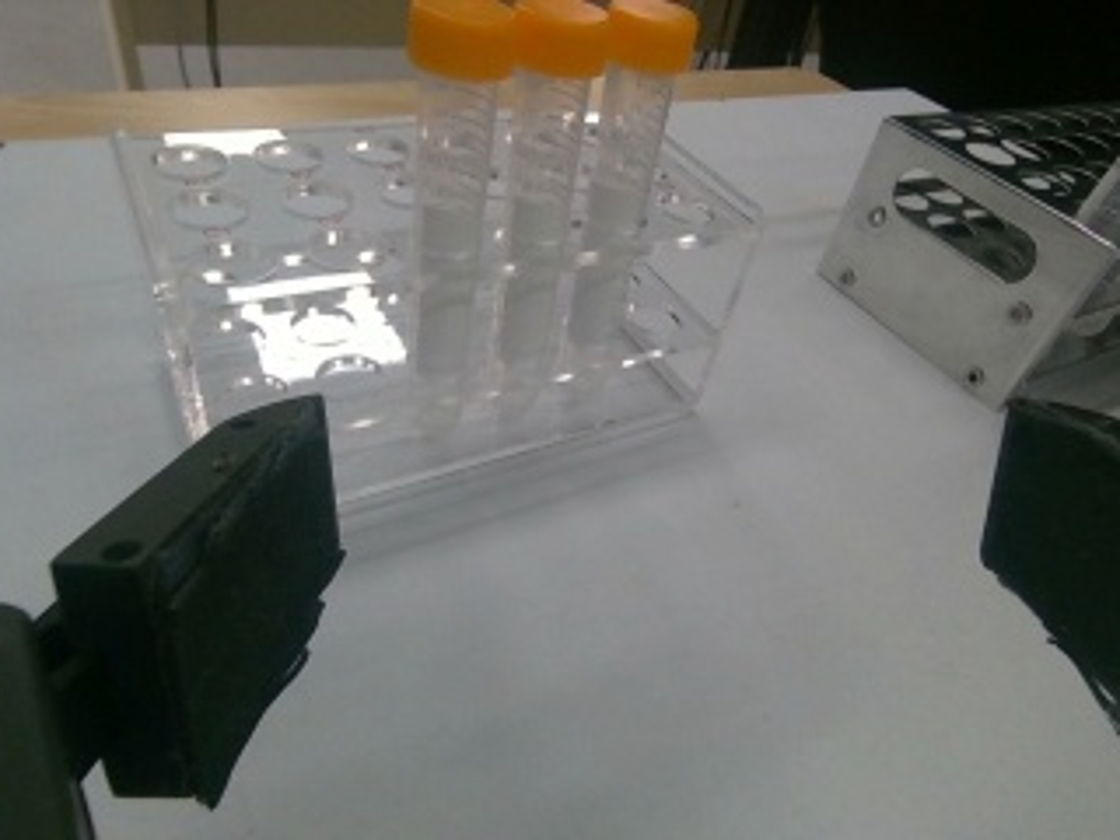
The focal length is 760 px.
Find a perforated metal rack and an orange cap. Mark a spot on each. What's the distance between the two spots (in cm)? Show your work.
Perforated metal rack: at (964, 257), depth ≈ 28.5 cm
Orange cap: at (460, 47), depth ≈ 14.1 cm
Gap in the image plane ≈ 16.8 cm
Depth gap = 28.5 − 14.1 = 14.4 cm
Total distance = √(gap in the image plane² + depth gap²) = √(16.8² + 14.4²) = 22.1 cm
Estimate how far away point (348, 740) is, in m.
0.158
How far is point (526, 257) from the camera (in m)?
0.183
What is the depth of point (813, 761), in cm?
17.2
